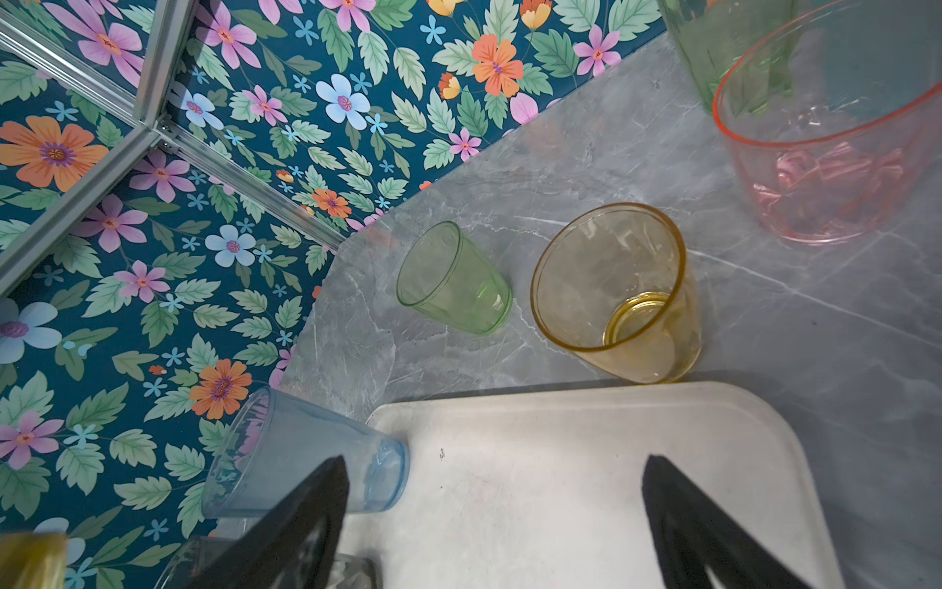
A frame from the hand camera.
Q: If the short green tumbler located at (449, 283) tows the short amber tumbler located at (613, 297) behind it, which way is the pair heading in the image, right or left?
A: Left
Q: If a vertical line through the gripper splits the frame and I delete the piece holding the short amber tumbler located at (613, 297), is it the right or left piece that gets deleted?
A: Right
